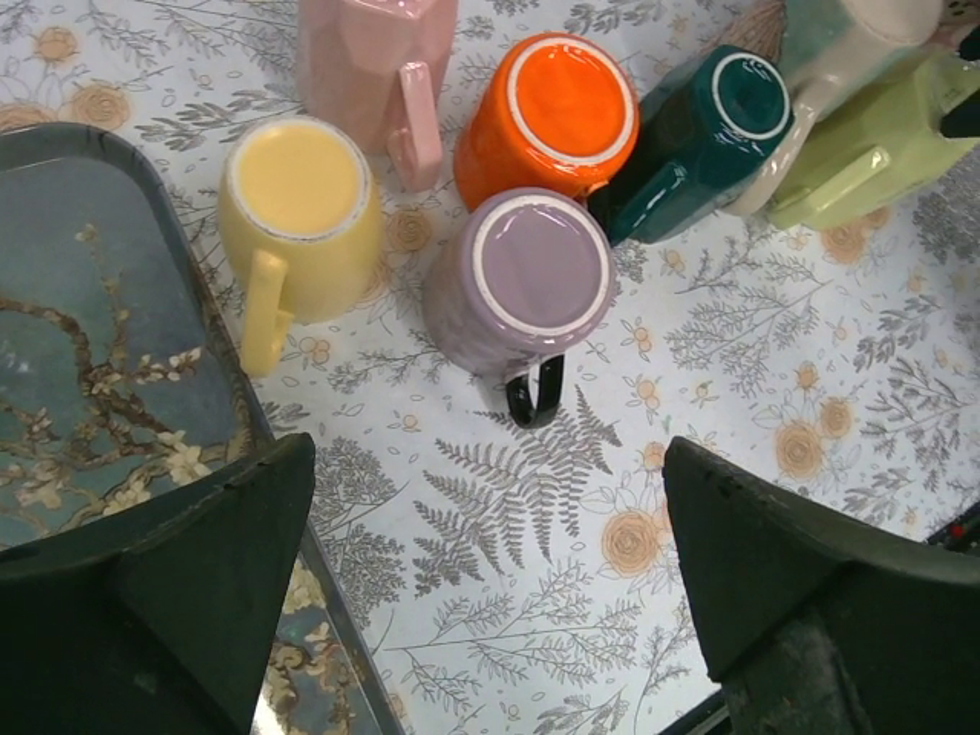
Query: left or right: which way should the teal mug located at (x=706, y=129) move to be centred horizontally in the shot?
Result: Left
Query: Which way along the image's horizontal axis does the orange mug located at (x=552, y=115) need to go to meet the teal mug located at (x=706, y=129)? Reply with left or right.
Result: Right
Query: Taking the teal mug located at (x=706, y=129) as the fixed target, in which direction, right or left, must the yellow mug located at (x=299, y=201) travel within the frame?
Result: Right
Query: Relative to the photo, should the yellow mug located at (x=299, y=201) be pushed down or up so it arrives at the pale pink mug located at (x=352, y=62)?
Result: Up
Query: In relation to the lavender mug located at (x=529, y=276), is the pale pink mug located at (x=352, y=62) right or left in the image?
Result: Left
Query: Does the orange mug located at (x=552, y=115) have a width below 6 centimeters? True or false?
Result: False
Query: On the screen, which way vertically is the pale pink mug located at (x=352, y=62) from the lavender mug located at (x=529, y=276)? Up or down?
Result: Up
